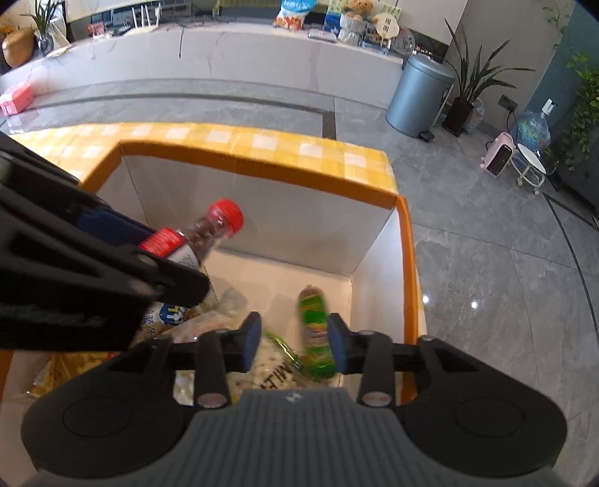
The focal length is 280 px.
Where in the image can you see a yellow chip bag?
[75,367]

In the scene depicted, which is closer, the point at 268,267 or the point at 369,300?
the point at 369,300

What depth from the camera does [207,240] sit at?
147 millimetres

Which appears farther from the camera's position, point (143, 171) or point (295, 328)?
point (295, 328)

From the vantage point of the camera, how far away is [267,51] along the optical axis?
1.157 meters

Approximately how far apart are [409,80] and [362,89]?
298 mm

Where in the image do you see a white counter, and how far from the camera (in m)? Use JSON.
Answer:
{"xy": [225, 48], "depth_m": 1.140}

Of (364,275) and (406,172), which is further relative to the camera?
(406,172)

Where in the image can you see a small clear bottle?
[209,229]

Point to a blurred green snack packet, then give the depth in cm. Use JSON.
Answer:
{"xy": [314, 333], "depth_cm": 19.5}

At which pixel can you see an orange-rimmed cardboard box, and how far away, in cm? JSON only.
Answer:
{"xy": [406, 254], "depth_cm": 15.3}

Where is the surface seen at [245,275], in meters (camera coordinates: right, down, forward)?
(-0.044, 0.019, 0.251)

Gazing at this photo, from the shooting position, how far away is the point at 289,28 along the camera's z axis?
3.792 ft

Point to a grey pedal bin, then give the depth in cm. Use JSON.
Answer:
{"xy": [419, 97], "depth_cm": 107.1}

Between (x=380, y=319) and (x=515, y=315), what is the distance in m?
0.937

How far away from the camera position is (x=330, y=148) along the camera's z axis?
1.246 feet

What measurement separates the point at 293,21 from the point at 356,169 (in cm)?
137.7

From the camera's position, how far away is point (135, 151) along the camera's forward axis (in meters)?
0.173

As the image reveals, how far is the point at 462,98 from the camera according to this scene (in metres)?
1.240

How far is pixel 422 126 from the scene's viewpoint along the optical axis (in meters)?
1.194

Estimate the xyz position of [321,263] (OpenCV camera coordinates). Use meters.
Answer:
(0.024, 0.009, 0.256)

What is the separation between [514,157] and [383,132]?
3.295 ft

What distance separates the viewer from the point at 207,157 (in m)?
0.173
